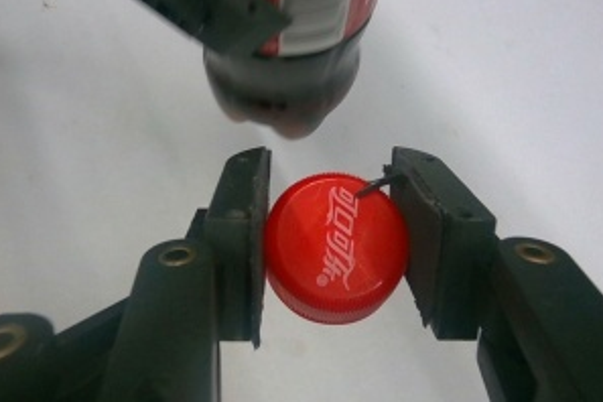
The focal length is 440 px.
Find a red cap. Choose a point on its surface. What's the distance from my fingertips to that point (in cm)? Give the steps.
Where the fingertips would meet: pixel (326, 183), depth ≈ 11.2 cm
Red cap: pixel (336, 246), depth ≈ 7.5 cm
Ahead = object depth - fingertip depth = 7.5 - 11.2 = -3.7 cm
Right of the fingertips ≈ -0.1 cm
Down from the fingertips ≈ 0.9 cm
Distance = √(ahead² + right² + down²) = √((-3.7)² + (-0.1)² + 0.9²) = 3.8 cm
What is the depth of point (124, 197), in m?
0.262
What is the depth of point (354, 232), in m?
0.076
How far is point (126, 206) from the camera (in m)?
0.261
